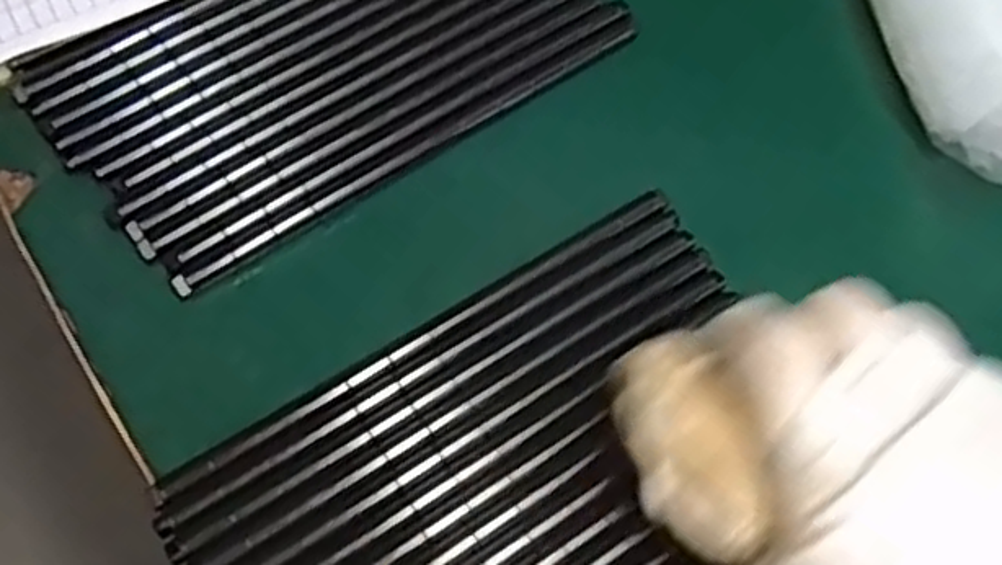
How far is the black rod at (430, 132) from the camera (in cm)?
32.6
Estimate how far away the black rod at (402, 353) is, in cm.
29.4
